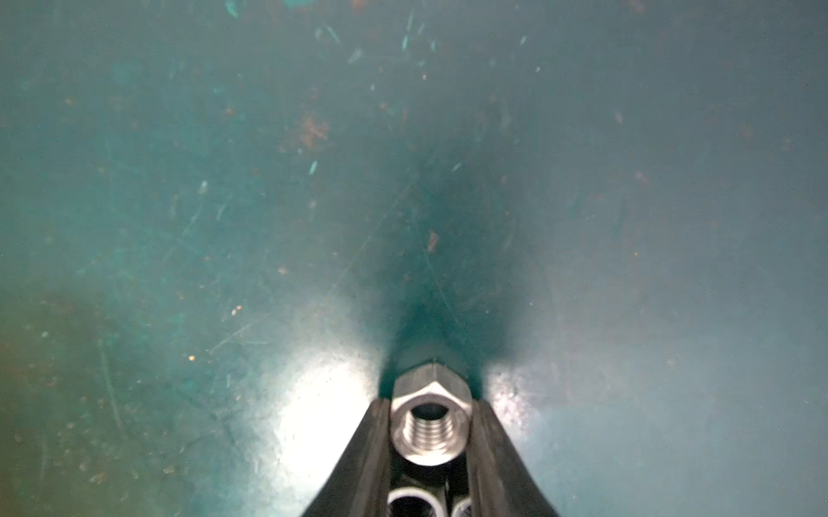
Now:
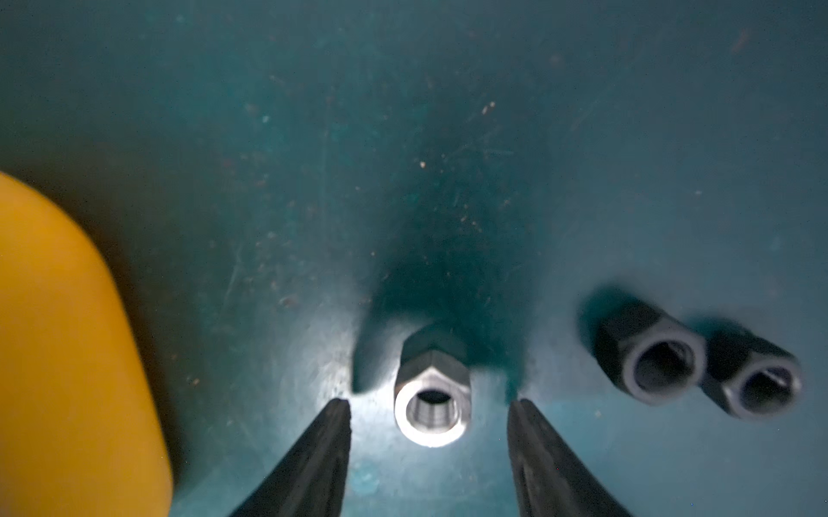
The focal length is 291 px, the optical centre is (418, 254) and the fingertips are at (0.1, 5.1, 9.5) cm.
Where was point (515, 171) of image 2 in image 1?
[273, 356]
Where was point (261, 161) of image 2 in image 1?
[48, 367]
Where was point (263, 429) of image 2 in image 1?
out of view
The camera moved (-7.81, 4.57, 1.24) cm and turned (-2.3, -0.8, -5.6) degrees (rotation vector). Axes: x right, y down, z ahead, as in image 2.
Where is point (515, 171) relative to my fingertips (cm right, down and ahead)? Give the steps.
Same point in image 1: (273, 356)
Lens distortion: small
With the camera's turn undone = (273, 356) rotated by (2.3, 0.8, 5.6) degrees = (271, 328)
Shift in x = 271 − 515 = -244 px
Pixels from centre = 271 − 418 = -147 px
Depth = (focal length × move right − pixels from centre × move ahead) ÷ shift = (291 × (-7.81) − (-147) × 1.24) ÷ (-244) = (-2272.71 − (-182.28)) ÷ (-244) = -2090.43 ÷ (-244) = 8.6 cm
Right of the camera ≈ 2.9 cm
Down from the camera ≈ -2.3 cm
From the fingertips = (right, down, depth) − fingertips = (2.9, -2.3, 8.6) − (0.1, 5.1, 9.5) = (2.8, -7.4, -0.9) cm
If I closed now, would that point be between the fingertips? no
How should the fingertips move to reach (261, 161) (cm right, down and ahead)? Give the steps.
Same point in image 1: (48, 367)
Lens distortion: small
With the camera's turn undone = (48, 367) rotated by (2.3, 0.8, 5.6) degrees = (54, 317)
Shift in x = 54 − 261 = -207 px
Pixels from centre = 54 − 418 = -364 px
Depth = (focal length × move right − pixels from centre × move ahead) ÷ shift = (291 × (-7.81) − (-364) × 1.24) ÷ (-207) = (-2272.71 − (-451.36)) ÷ (-207) = -1821.35 ÷ (-207) = 8.8 cm
Right of the camera ≈ -4.8 cm
Down from the camera ≈ -2.6 cm
From the fingertips = (right, down, depth) − fingertips = (-4.8, -2.6, 8.8) − (0.1, 5.1, 9.5) = (-4.9, -7.7, -0.7) cm
If I closed now, would that point be between the fingertips? no
